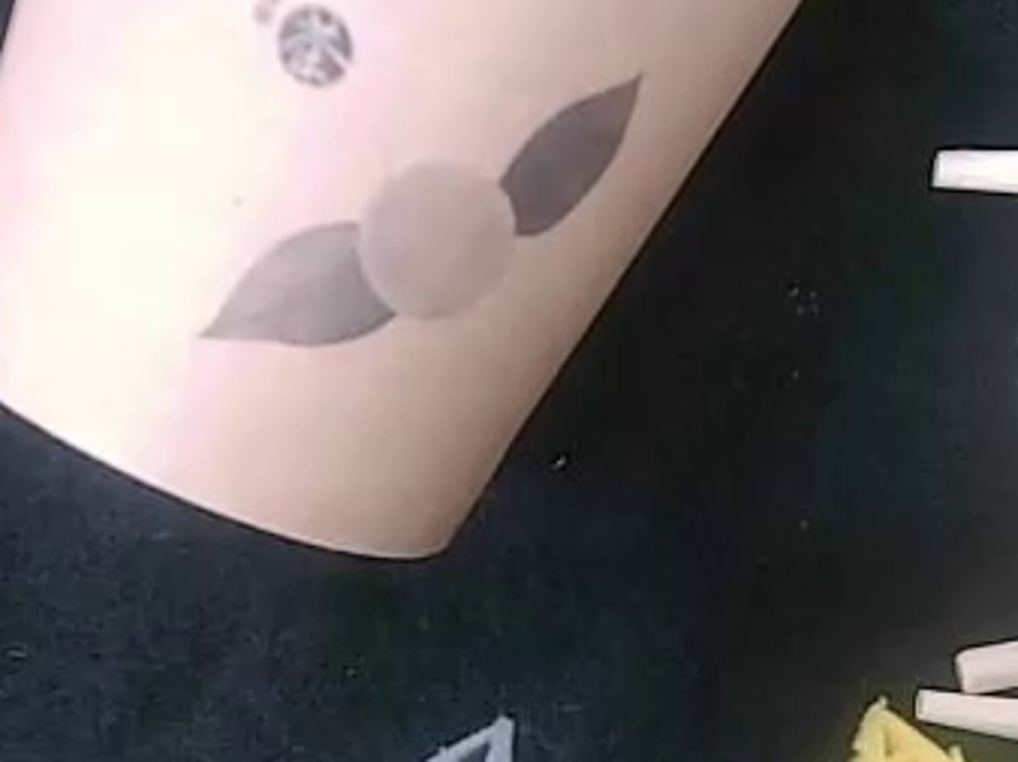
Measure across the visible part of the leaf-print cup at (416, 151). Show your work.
Actual size: about 5.6 cm
Opposite edges: (9, 40), (654, 216)
Apparent size = sqrt((654 - 9)^2 + (216 - 40)^2) = 669 px
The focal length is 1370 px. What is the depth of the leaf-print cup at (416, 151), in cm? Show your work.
Depth = focal length * actual size / apparent size = 1370 * 5.6 / 669 = 11.5 cm
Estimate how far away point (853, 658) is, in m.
0.17
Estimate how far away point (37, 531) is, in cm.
16.7
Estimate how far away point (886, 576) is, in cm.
16.5
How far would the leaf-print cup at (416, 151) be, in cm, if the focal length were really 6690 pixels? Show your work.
Depth = focal length * actual size / apparent size = 6690 * 5.6 / 669 = 56.0 cm
